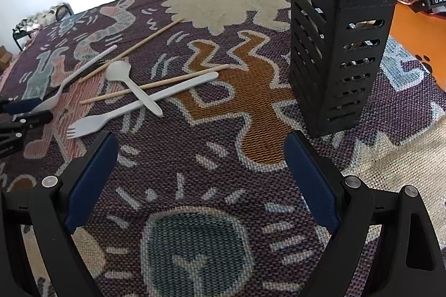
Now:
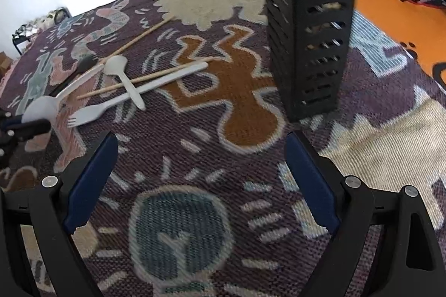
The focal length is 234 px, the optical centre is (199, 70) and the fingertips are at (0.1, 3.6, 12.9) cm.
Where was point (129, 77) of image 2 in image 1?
[137, 83]
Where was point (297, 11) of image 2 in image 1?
[336, 26]
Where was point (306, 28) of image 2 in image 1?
[343, 44]
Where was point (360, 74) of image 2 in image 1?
[380, 89]
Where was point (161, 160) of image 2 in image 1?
[174, 177]
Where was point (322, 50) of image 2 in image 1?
[354, 67]
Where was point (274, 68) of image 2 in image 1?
[294, 80]
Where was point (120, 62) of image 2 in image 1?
[124, 68]
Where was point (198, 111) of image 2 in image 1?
[214, 124]
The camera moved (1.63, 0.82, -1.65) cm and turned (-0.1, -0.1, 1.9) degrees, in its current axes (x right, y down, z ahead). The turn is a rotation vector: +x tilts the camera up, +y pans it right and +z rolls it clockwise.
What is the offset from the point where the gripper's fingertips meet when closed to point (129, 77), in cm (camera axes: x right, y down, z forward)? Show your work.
In image 1: (137, 83)
Lens distortion: small
Without the rotation = (137, 83) rotated by (0.1, 0.1, -1.9) degrees = (138, 85)
Parallax in x = 138 - 129 = 9 px, too small to triangulate
Estimated depth ~ 28.8 cm
Right of the camera ~ -9.0 cm
Down from the camera ~ 0.9 cm
Offset = (right, down, depth) - fingertips = (-9.0, 0.9, 28.8) - (0.1, 3.6, 12.9) = (-9.1, -2.7, 15.9) cm
Between the fingers? no
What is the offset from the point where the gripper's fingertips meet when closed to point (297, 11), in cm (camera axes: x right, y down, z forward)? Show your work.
In image 1: (336, 26)
Lens distortion: too large to triangulate
Estimated depth ~ 12.1 cm
Right of the camera ~ 5.5 cm
Down from the camera ~ -3.3 cm
Offset = (right, down, depth) - fingertips = (5.5, -3.3, 12.1) - (0.1, 3.6, 12.9) = (5.4, -6.9, -0.8) cm
Between the fingers? no
